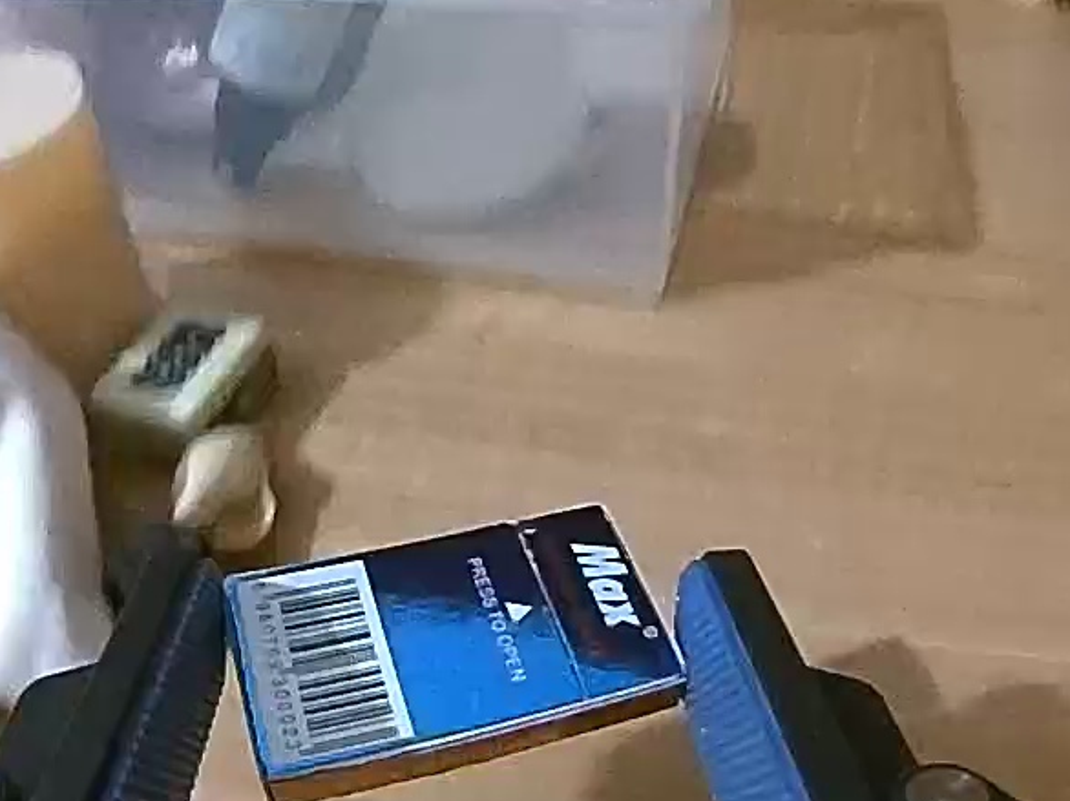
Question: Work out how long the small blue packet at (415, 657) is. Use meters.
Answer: About 0.044m

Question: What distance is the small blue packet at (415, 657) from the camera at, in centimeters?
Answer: About 11.2cm

